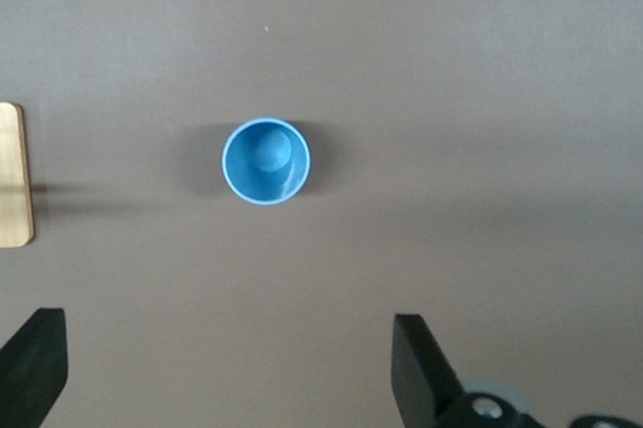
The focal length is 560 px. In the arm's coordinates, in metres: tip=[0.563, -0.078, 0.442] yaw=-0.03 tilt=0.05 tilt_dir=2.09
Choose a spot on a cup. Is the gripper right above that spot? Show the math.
Cup: at (267, 163)
Spot straight below the gripper: (267, 177)
Gap right in the picture: about 0.000 m
Gap up in the picture: about 0.012 m
Picture right, in the arm's axes = (cos(yaw), sin(yaw)) = (cos(-0.03), sin(-0.03)) = (1.000, -0.030)
Picture up, in the arm's axes = (-sin(yaw), cos(yaw)) = (0.030, 1.000)
Move = gap right * picture right + gap up * picture up = 0.000 * (1.000, -0.030) + 0.012 * (0.030, 1.000) = (0.000, 0.012) m
Target = tip + move = (0.563, -0.078) + (0.000, 0.012) = (0.563, -0.066) m
Distance to move = sqrt(0.000^2 + 0.012^2) = 0.012 m
Lined up (within 0.02 m)? 0.012 < 0.02, so yes
